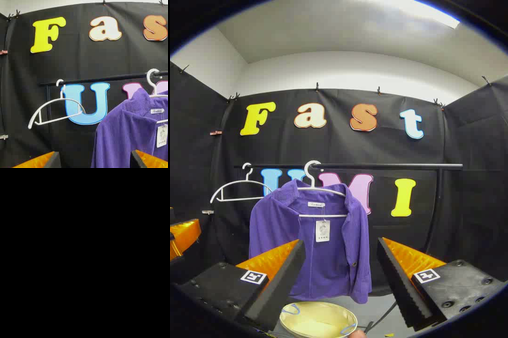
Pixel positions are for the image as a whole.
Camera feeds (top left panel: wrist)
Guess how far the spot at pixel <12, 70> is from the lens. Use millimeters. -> 1062mm
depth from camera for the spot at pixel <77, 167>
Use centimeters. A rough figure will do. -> 93cm
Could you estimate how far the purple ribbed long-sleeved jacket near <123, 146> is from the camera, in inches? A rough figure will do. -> 15in
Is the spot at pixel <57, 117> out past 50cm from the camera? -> Yes
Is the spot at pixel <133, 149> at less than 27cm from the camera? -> No
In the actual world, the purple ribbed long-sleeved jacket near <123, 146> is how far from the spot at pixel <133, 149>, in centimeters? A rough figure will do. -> 4cm
